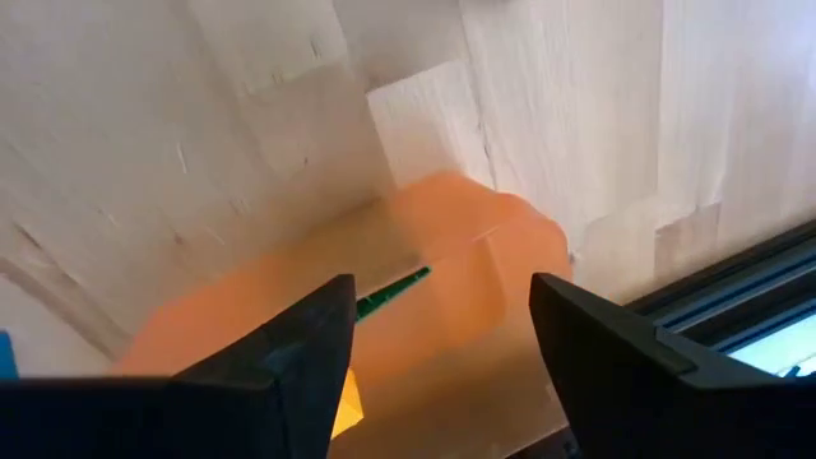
- Check the distance from my fingertips to the orange bin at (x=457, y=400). Answer in a sentence.
- The Euclidean distance from the gripper fingertips to the orange bin is 16.5 cm.
